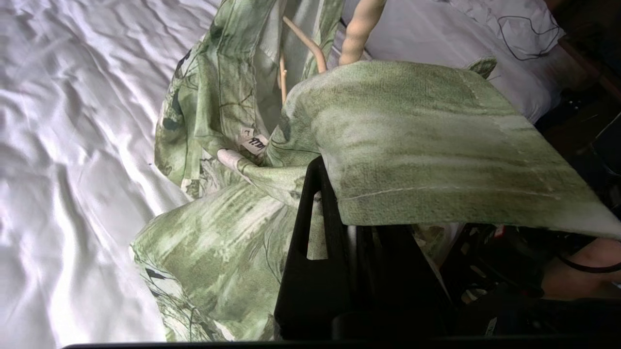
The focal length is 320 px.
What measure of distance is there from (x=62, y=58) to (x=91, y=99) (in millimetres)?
81

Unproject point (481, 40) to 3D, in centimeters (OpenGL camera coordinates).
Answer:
(61.5, 50.6, -113.2)

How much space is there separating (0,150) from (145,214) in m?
0.18

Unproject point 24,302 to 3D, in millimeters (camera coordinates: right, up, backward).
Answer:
(-286, -122, -313)

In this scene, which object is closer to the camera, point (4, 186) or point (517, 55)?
point (4, 186)

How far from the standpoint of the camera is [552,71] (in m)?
1.21

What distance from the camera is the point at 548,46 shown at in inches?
47.19

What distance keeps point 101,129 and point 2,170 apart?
110 millimetres

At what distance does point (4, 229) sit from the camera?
0.34 m

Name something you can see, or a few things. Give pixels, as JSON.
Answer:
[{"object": "draped collar", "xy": [436, 146]}]

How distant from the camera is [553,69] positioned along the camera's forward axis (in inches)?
47.65

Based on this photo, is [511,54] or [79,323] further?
[511,54]

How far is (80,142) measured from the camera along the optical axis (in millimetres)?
403

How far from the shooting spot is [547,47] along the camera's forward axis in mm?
1197

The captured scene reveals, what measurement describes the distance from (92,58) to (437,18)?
3.677 ft

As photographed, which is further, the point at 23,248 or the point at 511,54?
the point at 511,54

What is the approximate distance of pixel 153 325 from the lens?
1.081 ft

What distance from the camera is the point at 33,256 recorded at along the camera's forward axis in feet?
1.09
